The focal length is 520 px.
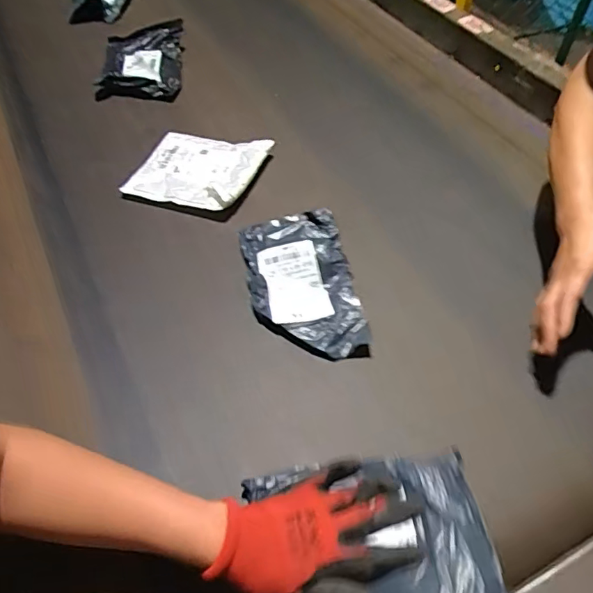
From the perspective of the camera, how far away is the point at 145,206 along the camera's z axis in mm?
768

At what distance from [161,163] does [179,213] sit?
0.362 ft

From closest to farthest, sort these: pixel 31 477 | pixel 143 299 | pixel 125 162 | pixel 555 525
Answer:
pixel 31 477
pixel 555 525
pixel 143 299
pixel 125 162

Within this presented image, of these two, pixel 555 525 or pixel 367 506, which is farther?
pixel 555 525

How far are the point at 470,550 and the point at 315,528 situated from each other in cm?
13.2

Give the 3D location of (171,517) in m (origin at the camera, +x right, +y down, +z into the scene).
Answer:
(-0.104, 0.183, 0.428)

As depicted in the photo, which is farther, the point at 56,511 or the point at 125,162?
the point at 125,162

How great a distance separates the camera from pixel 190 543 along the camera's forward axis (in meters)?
0.425

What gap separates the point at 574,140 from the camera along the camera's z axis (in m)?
0.643

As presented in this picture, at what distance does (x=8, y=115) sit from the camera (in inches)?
35.19

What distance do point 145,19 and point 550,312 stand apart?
123.5cm

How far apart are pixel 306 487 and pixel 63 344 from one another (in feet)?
1.234

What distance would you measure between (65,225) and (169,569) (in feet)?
1.495

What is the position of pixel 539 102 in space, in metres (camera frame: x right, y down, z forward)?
(0.475, -0.379, 1.011)

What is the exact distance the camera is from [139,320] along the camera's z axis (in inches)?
28.19

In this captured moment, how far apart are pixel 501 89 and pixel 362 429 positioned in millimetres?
787

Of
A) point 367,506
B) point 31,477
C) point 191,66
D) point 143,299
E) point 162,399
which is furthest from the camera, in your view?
point 191,66

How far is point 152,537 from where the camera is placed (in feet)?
1.385

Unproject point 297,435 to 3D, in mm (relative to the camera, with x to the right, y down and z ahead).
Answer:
(1, 165, 614)

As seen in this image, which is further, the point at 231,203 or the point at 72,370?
the point at 231,203

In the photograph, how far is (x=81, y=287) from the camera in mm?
666

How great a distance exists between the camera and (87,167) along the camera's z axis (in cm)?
79.6

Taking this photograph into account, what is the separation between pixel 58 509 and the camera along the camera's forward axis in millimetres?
410
